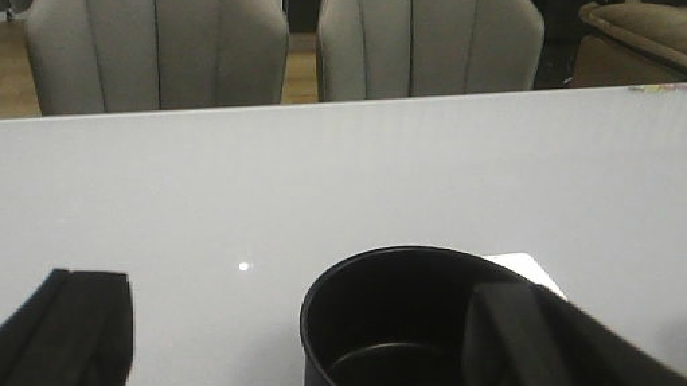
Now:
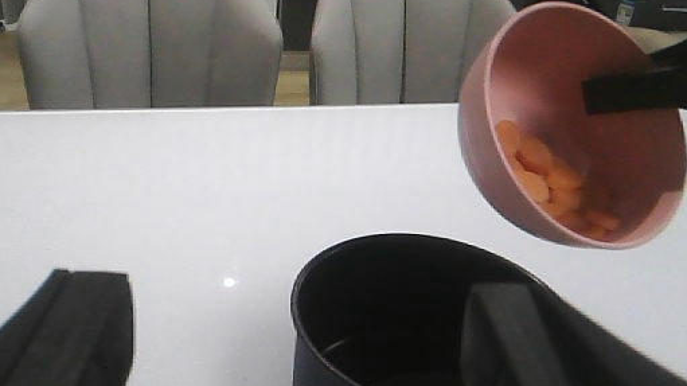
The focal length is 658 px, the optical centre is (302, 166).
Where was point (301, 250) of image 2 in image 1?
[311, 254]
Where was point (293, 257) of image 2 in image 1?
[304, 260]
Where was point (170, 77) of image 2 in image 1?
[177, 73]
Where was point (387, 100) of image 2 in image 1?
[396, 91]
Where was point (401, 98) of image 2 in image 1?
[409, 88]
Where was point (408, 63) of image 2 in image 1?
[415, 50]
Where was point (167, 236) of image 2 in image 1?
[178, 244]
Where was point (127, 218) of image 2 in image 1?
[138, 227]
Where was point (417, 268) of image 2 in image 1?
[424, 280]
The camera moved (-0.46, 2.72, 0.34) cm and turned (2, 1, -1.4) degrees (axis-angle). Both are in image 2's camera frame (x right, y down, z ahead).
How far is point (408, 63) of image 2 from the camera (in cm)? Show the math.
Same point in image 1: (415, 50)
Lens distortion: small
Corrected for the turn = (415, 50) rotated by (-2, -1, 1.4) degrees = (405, 76)
Parallax in y = 76 − 63 = 13 px
Pixels from centre = 76 − 166 = -90 px
Depth = (focal length × move down − pixels from centre × move ahead) / parallax = (658 × 2.72 − (-90) × 0.34) / 13 = (1789.76 − (-30.6)) / 13 = 1820.36 / 13 = 140.0 cm
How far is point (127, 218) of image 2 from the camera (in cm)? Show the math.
Same point in image 1: (138, 227)
Lens distortion: small
Corrected for the turn = (138, 227) rotated by (-2, -1, 1.4) degrees = (123, 246)
Parallax in y = 246 − 218 = 28 px
Pixels from centre = 246 − 166 = 80 px
Depth = (focal length × move down − pixels from centre × move ahead) / parallax = (658 × 2.72 − 80 × 0.34) / 28 = (1789.76 − 27.2) / 28 = 1762.56 / 28 = 62.9 cm
